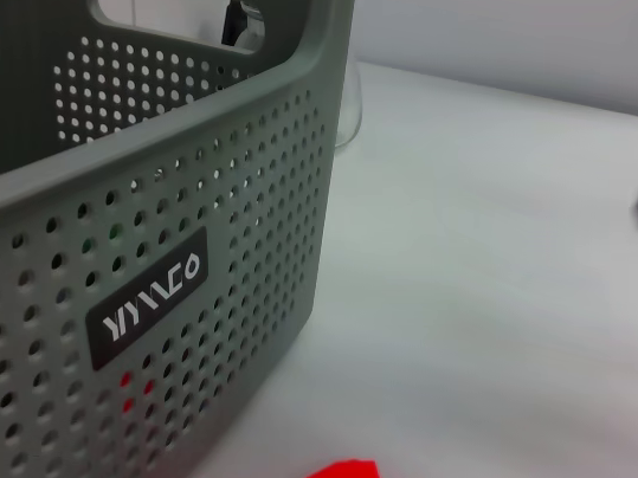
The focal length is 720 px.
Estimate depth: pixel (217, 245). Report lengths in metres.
0.249 metres

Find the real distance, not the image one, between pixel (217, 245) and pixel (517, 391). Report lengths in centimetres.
18.3 centimetres

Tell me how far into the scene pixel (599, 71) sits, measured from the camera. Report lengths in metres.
0.825 metres

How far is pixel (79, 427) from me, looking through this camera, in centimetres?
20.5 centimetres

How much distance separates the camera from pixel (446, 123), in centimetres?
72.2 centimetres

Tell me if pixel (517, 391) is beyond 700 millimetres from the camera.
No

